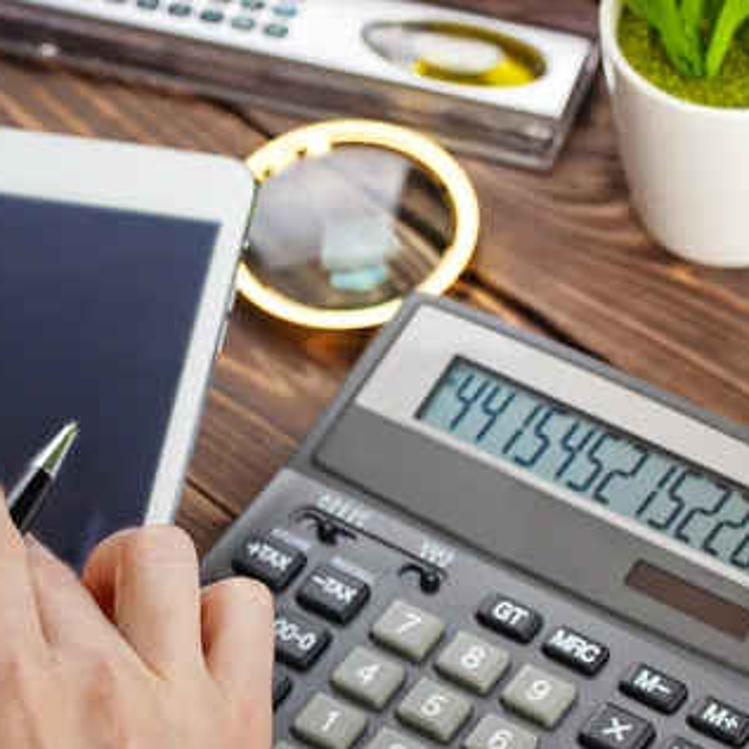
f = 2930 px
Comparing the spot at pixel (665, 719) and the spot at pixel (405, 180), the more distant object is the spot at pixel (405, 180).
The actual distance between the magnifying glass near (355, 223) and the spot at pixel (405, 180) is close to 19 millimetres.
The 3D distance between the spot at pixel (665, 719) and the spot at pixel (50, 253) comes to 198 millimetres.
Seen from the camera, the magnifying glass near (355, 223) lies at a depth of 785 millimetres.
